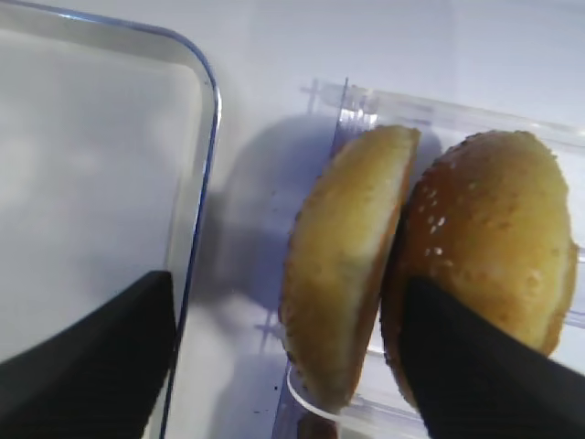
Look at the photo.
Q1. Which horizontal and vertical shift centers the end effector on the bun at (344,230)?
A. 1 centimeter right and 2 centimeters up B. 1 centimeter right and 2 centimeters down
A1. A

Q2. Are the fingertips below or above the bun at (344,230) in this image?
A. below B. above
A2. A

